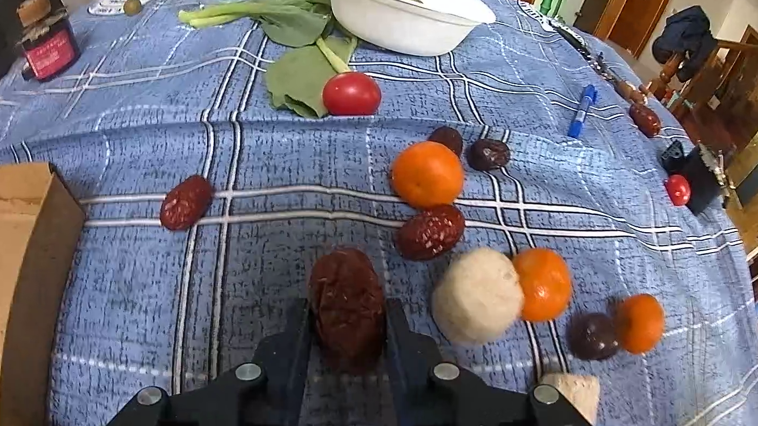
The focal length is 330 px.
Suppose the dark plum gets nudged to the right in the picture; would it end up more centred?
no
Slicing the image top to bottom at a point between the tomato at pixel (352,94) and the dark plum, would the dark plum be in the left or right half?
right
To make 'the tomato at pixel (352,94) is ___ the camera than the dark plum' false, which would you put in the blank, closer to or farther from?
closer to
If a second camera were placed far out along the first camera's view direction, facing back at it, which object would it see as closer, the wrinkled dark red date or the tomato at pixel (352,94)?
the tomato
